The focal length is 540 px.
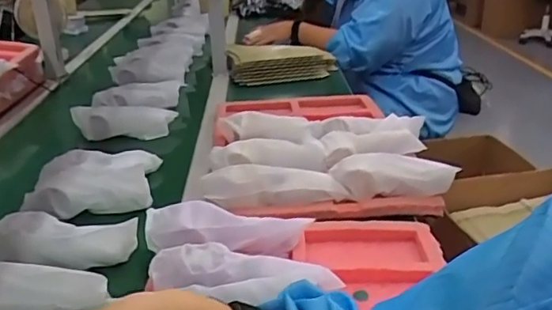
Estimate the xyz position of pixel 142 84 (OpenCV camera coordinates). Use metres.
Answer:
(-0.295, -0.156, 1.183)

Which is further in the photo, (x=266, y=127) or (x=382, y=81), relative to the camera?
(x=382, y=81)

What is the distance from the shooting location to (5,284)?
55.6 cm

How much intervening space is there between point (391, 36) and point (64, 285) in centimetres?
117.3

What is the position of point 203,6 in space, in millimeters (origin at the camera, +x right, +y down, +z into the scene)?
(-245, -501, 1809)

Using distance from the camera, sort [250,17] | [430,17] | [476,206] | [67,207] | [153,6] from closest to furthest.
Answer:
1. [67,207]
2. [476,206]
3. [430,17]
4. [250,17]
5. [153,6]

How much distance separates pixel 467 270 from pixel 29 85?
1.16 metres

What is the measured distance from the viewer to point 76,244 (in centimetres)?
65.8

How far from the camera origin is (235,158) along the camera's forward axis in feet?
2.70

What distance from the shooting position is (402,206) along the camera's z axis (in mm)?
744

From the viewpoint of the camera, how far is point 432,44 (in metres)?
1.55

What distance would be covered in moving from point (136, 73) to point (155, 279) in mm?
803

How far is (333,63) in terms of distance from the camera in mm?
1390

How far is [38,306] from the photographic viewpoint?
55.8cm

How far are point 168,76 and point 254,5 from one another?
0.93 m

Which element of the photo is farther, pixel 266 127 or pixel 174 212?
pixel 266 127

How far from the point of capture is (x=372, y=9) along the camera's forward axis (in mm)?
1481

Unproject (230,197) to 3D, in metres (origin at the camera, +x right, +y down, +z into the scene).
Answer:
(-0.062, 0.058, 0.734)

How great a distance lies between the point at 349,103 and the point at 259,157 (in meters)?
0.38

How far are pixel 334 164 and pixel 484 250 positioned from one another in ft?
1.66

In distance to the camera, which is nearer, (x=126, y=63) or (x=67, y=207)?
(x=67, y=207)

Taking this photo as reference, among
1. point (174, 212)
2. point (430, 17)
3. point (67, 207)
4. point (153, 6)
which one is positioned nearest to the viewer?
point (174, 212)

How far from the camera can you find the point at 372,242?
679mm
